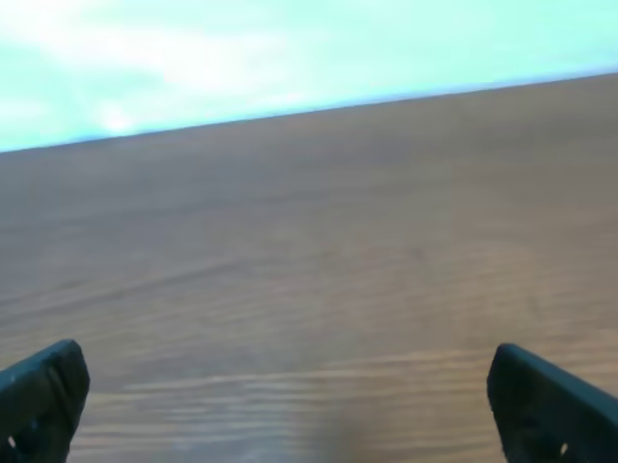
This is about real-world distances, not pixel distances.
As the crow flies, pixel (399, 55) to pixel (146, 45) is 324 millimetres.
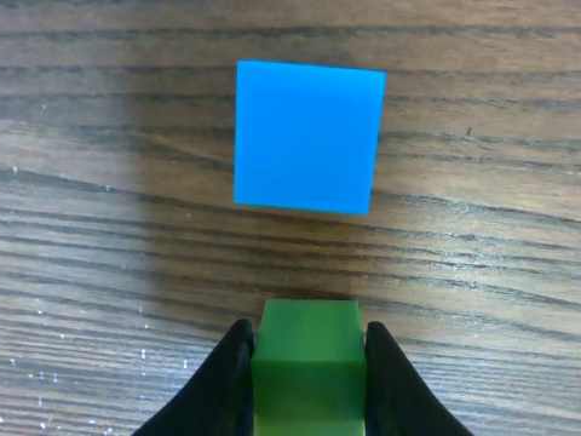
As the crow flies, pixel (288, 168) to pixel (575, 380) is 109 millimetres.
